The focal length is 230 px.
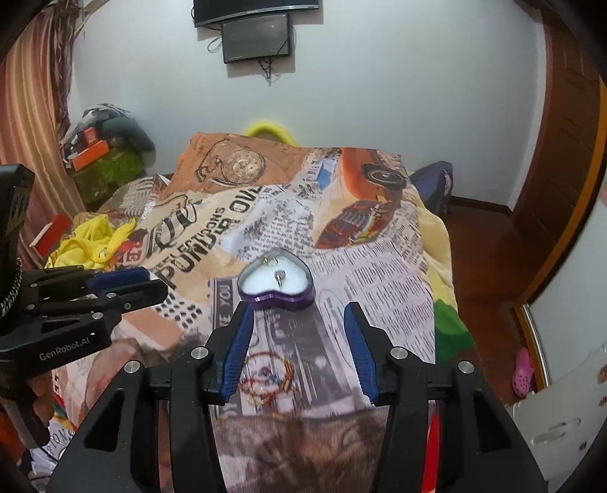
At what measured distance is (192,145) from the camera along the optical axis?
681 millimetres

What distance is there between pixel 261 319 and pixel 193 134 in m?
1.538

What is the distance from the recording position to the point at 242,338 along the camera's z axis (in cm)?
9.5

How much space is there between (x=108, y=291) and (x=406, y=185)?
2.260 ft

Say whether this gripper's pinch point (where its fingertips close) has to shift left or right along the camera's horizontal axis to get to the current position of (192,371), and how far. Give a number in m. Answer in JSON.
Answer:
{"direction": "left", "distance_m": 0.036}

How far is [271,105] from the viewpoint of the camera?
120.9 centimetres

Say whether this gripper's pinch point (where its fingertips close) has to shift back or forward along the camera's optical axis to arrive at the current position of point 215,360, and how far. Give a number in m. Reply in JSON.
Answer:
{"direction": "back", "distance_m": 0.055}

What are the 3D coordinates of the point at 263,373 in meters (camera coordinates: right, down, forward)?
(-0.035, 0.132, 0.226)

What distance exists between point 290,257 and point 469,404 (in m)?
0.303

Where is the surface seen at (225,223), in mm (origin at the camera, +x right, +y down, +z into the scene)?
(-132, -50, 424)

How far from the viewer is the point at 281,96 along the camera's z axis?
1.168 metres

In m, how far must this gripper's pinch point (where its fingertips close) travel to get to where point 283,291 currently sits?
0.163

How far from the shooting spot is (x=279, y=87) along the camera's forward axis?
1.130m

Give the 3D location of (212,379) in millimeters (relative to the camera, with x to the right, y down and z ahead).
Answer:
(-28, 43, 67)

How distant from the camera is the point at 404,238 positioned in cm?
41.4

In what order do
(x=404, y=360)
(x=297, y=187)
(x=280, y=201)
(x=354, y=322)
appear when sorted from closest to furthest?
1. (x=404, y=360)
2. (x=354, y=322)
3. (x=280, y=201)
4. (x=297, y=187)

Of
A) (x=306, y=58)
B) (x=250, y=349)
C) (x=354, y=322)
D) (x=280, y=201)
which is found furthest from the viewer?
(x=306, y=58)

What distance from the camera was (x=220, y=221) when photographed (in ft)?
1.408

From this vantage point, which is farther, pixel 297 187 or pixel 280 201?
pixel 297 187

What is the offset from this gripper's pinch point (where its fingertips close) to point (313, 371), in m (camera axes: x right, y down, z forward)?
(0.017, 0.091, 0.095)

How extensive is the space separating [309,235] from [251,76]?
4.084 ft

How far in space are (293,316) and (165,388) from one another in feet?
0.769

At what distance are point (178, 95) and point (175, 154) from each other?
45.1cm

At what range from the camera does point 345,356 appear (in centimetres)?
23.5

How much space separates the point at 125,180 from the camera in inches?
51.08

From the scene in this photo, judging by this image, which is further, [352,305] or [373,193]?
[373,193]

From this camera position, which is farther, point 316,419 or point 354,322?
point 316,419
